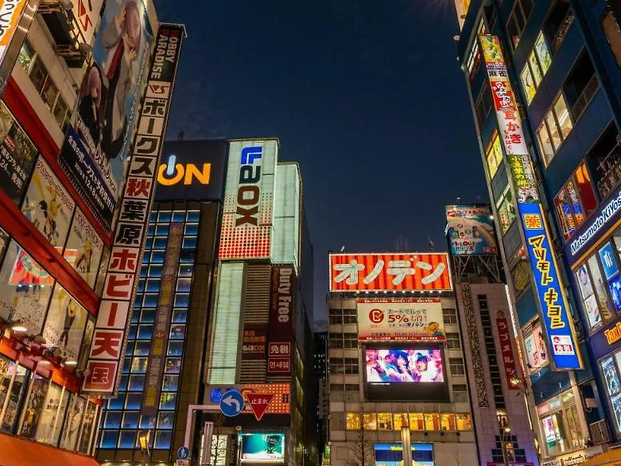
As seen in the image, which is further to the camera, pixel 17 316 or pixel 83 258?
pixel 83 258

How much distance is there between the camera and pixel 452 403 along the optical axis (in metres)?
63.6

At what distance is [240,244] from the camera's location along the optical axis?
7362cm

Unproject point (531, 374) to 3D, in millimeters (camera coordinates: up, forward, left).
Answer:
(-7387, 25578, -11560)

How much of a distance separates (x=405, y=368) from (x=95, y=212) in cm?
5232

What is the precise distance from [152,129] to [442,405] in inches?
2108

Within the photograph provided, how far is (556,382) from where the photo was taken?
74.4 feet

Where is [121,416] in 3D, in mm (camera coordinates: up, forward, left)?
(-24082, 65793, 24909)

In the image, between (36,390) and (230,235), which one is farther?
(230,235)

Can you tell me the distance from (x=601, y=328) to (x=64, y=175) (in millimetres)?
21216

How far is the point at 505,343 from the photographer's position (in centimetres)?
6211

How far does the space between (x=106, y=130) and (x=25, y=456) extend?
1294 centimetres

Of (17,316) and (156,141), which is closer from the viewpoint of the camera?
(17,316)

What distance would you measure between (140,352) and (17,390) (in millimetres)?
55786

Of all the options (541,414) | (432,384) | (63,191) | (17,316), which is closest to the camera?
(17,316)

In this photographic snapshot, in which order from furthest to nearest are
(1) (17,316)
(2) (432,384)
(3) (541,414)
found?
(2) (432,384)
(3) (541,414)
(1) (17,316)

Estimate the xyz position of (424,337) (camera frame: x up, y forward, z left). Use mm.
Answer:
(-13892, 65509, -15221)

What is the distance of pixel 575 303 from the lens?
20674 millimetres

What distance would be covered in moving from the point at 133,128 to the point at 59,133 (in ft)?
23.9

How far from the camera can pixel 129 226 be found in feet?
75.3

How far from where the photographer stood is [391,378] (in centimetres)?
6451

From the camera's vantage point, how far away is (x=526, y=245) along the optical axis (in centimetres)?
2177

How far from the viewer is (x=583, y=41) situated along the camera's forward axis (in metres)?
19.2
